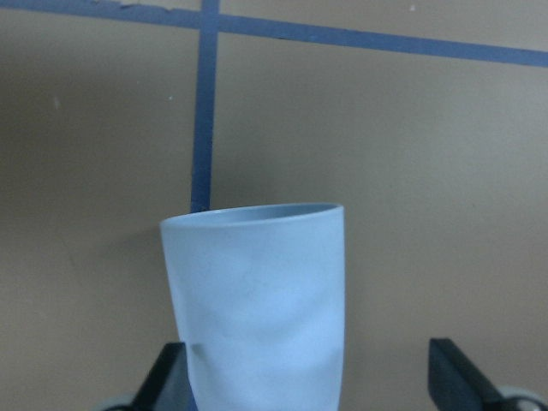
If I'm looking through this camera, how far away is pixel 71,181?
A) 4.6 in
B) 7.8 in
C) 2.7 in
D) 1.6 in
B) 7.8 in
I want to know how far pixel 287,68 is from the camera.
A) 8.5 in
B) 14.5 in
A) 8.5 in
Pixel 149,226 vs pixel 239,260: is the first one nearer the camera?
A) No
B) Yes
A) No
Pixel 388,290 — depth?
A) 4.2 in
B) 12.6 in
C) 6.1 in
D) 8.8 in
D) 8.8 in
Tell me how far into the scene pixel 98,66 sits, measured from the camera.
A) 7.9 in
B) 4.3 in
A) 7.9 in
Tell me how far into the scene pixel 20,351 sits, measured from the camera.
A) 7.6 in
B) 4.4 in
C) 1.5 in
D) 2.6 in
A) 7.6 in
